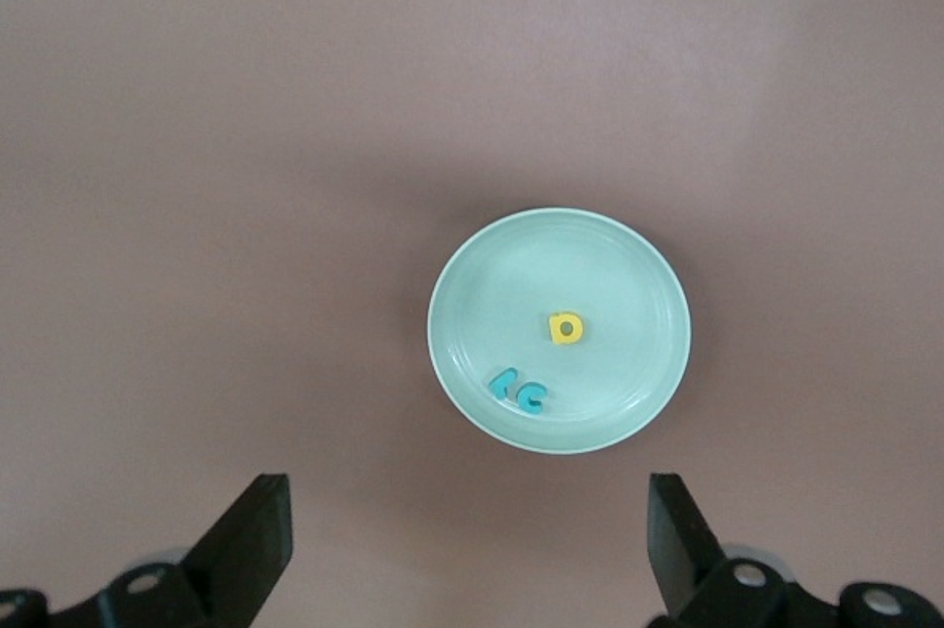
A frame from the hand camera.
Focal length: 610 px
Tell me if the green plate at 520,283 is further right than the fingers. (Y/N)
Y
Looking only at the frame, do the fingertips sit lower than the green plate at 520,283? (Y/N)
Y
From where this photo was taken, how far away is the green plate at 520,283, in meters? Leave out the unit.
0.47
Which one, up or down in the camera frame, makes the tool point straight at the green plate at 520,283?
up
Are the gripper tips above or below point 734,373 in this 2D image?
below
